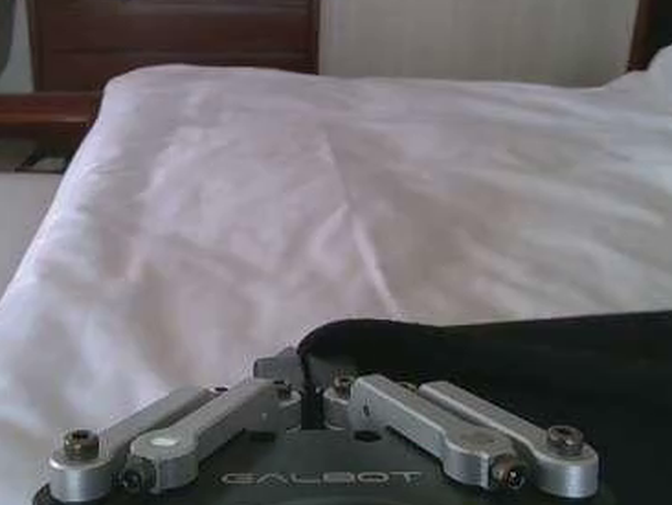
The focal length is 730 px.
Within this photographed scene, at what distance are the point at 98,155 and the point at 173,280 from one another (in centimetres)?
42.8

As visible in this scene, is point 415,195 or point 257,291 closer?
point 257,291

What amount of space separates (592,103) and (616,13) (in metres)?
2.413

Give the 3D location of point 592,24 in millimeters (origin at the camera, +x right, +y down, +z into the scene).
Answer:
(1183, -1064, 3432)

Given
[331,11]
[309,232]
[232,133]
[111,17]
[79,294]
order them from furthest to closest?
[331,11] → [111,17] → [232,133] → [309,232] → [79,294]

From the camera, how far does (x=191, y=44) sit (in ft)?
9.007

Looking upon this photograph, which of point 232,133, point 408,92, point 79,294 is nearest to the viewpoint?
point 79,294

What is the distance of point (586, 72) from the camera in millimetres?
3522

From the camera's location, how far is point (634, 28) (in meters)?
3.421

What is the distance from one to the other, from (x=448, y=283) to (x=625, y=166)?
0.437 m

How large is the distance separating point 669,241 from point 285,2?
231.8cm

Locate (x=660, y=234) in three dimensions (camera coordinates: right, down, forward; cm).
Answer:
(30.3, -1.9, 71.7)

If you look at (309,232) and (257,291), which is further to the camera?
(309,232)

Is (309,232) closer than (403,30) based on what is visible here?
Yes

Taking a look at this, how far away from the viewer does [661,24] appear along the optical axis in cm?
331.4

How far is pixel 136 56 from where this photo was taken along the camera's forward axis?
2725 millimetres

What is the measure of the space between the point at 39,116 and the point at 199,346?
1032mm

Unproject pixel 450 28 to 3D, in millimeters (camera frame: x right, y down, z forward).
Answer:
(522, -1034, 3338)

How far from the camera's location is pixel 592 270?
2.062 ft

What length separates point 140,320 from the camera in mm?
497

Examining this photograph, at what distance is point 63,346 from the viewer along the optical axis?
46.1 centimetres

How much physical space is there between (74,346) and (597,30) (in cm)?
347.0

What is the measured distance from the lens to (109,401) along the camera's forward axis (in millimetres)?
416
